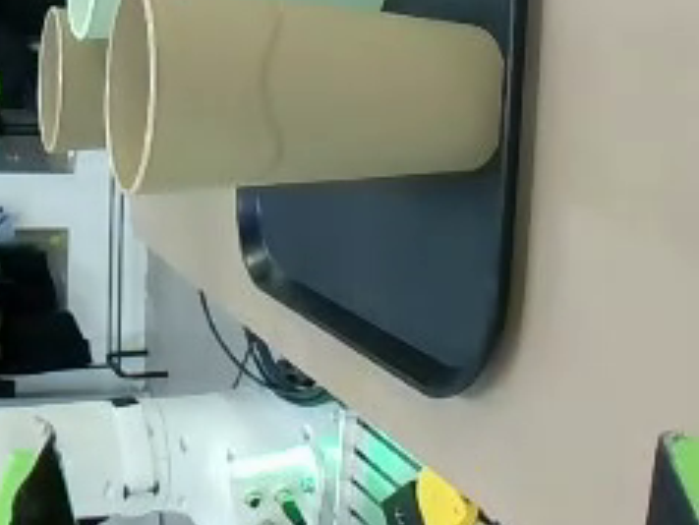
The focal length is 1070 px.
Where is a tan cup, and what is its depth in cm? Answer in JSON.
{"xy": [231, 89], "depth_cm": 39.1}
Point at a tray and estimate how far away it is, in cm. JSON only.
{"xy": [396, 261], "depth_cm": 54.6}
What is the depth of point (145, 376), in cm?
441.0
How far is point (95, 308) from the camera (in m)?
4.370
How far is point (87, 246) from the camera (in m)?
4.338
